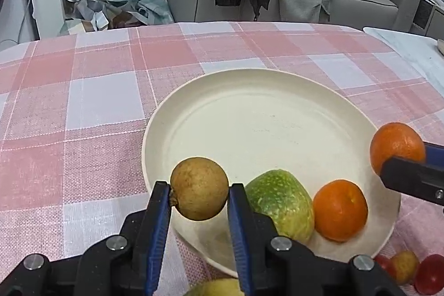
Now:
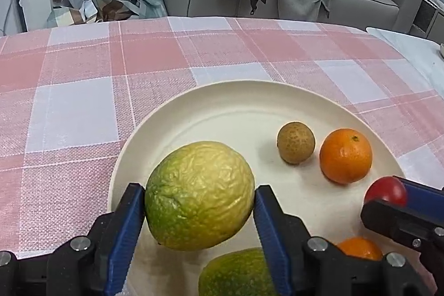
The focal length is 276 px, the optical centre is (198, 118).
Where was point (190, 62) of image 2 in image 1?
[199, 59]
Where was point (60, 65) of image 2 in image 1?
[89, 63]
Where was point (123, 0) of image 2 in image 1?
[132, 11]
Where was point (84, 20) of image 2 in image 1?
[97, 30]
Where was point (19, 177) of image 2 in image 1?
[61, 148]
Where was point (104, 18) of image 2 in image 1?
[115, 27]
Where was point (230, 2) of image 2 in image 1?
[234, 9]
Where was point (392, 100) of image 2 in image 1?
[378, 86]
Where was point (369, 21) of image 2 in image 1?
[367, 21]
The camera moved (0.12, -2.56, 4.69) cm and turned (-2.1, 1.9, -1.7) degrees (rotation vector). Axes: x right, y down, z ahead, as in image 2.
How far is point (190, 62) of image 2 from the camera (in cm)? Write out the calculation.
Same point in image 1: (199, 59)
Lens distortion: small
With the camera's turn undone = (199, 59) rotated by (2.1, -1.9, 1.7) degrees = (192, 48)
Shift in y = 48 − 62 = -14 px
Pixels from centre = 48 − 118 = -70 px
Depth = (focal length × move down − pixels from centre × move ahead) / shift = (276 × (-2.56) − (-70) × 4.69) / (-14) = (-706.56 − (-328.3)) / (-14) = -378.26 / (-14) = 27.0 cm
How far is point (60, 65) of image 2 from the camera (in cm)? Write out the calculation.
Same point in image 1: (89, 63)
Lens distortion: too large to triangulate
Estimated depth ≈ 24.0 cm
